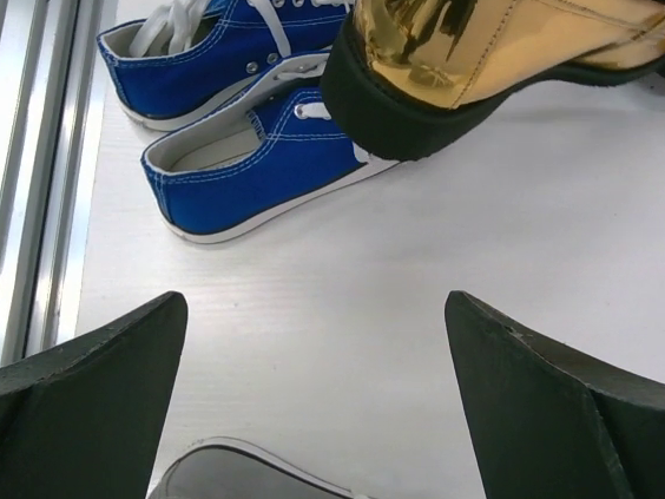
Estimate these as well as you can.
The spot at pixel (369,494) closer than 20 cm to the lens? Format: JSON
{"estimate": false}
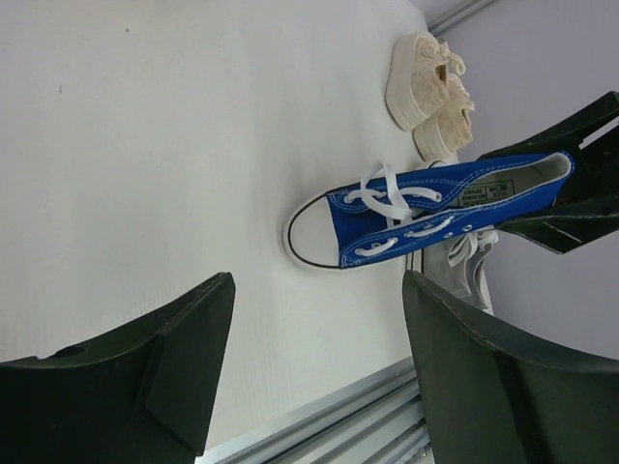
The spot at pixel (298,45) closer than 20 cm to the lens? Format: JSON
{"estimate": false}
